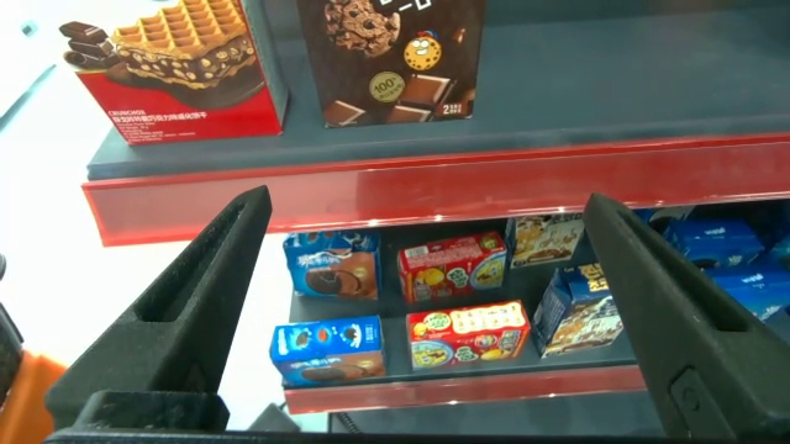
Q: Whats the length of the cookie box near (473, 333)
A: 0.137 meters
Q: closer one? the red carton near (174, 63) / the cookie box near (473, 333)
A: the red carton
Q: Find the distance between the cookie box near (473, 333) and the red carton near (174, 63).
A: 0.384 meters
